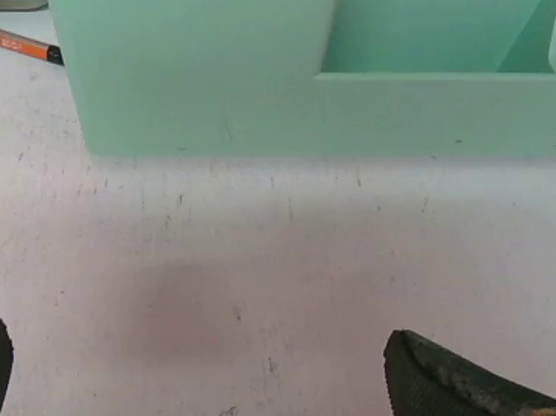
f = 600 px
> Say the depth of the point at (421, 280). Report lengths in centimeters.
22.1 centimeters.
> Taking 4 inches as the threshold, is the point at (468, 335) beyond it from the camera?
Yes.
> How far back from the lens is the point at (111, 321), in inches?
7.7 inches.
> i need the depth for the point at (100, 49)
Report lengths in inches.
7.2 inches.
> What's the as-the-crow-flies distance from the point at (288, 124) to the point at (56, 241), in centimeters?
9.4 centimeters.
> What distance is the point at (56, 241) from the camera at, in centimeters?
21.1 centimeters.
